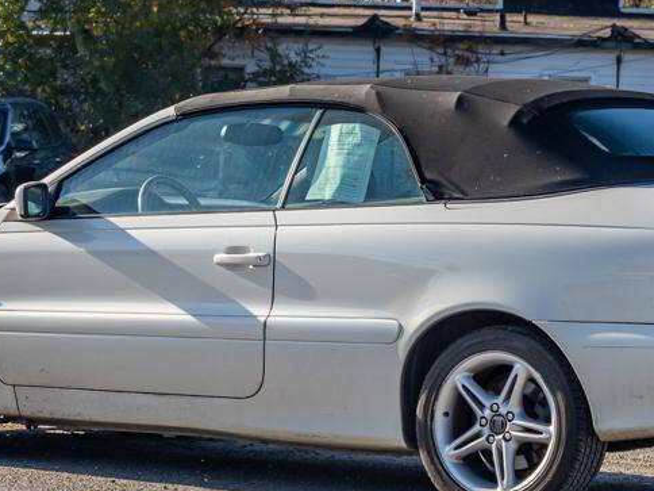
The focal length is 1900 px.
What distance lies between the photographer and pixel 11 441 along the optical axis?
8.41 metres

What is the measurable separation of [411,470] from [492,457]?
4.49 feet

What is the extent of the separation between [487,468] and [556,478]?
0.36 meters

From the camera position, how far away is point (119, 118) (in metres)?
27.3

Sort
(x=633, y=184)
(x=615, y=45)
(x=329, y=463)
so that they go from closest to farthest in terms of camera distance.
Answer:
1. (x=633, y=184)
2. (x=329, y=463)
3. (x=615, y=45)

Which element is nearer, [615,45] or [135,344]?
[135,344]

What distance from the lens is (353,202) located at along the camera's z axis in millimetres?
7024

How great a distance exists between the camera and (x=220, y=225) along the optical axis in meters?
7.21

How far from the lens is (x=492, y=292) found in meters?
6.49

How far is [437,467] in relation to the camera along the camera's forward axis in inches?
261

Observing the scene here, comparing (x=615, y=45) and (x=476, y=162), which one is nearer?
(x=476, y=162)

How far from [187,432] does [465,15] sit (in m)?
27.2

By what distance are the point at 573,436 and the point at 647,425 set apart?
25cm

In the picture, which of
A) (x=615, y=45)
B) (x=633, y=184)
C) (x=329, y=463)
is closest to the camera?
(x=633, y=184)

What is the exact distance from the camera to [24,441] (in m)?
8.43

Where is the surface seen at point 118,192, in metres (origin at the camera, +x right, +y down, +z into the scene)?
(-0.83, -0.21, 7.59)

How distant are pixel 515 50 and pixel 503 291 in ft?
78.8

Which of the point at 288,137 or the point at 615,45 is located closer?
the point at 288,137

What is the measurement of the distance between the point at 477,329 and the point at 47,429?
297 cm

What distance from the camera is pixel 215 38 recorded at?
2820 centimetres

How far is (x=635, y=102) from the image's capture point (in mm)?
7183

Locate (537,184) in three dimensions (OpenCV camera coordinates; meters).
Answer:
(0.74, -0.21, 6.66)

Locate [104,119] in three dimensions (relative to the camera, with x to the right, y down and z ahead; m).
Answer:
(-3.18, -1.80, 27.34)
